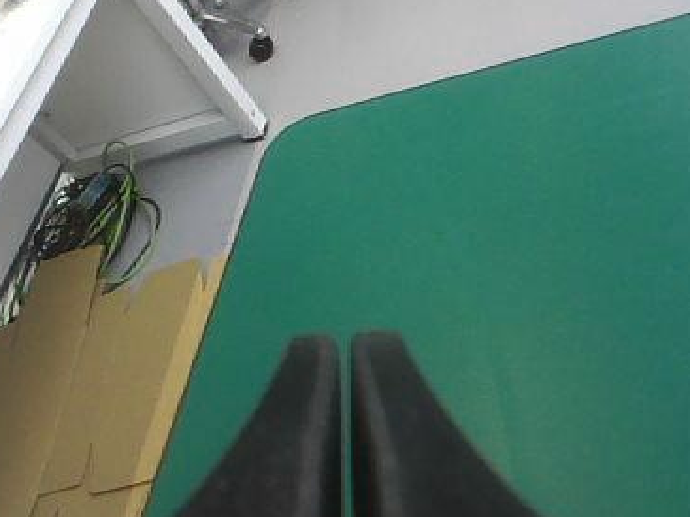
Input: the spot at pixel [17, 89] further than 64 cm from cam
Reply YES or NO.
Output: YES
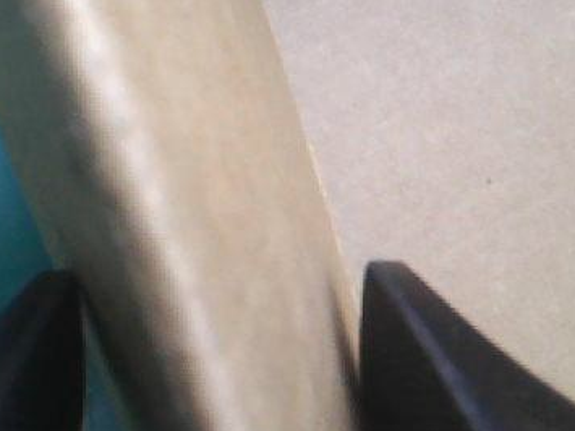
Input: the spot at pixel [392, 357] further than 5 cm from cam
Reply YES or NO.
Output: YES
